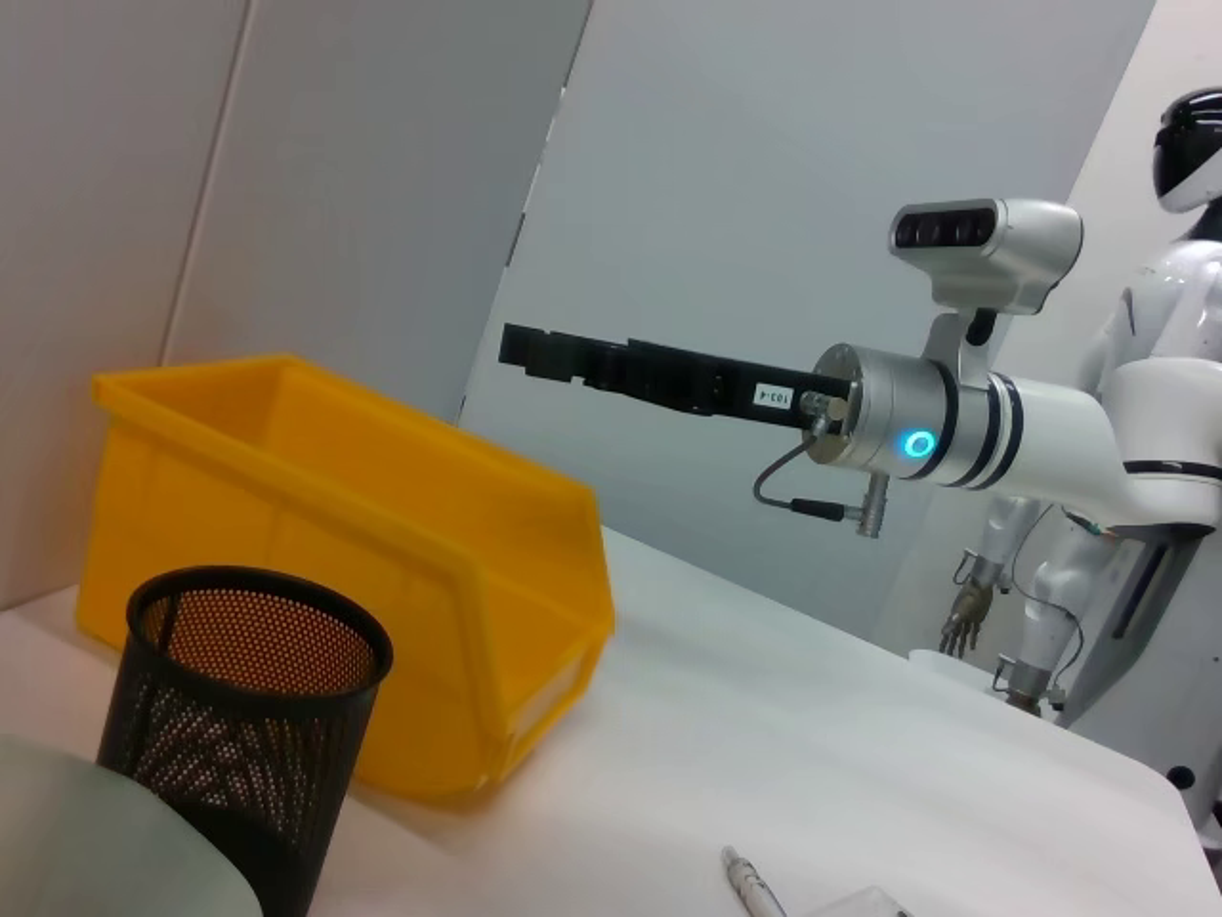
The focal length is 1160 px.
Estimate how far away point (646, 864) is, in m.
0.508
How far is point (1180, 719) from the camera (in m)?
2.017
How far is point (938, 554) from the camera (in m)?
2.657
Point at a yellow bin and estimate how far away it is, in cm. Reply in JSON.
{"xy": [365, 554], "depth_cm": 45.9}
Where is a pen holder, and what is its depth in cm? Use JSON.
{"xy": [258, 717], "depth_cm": 34.0}
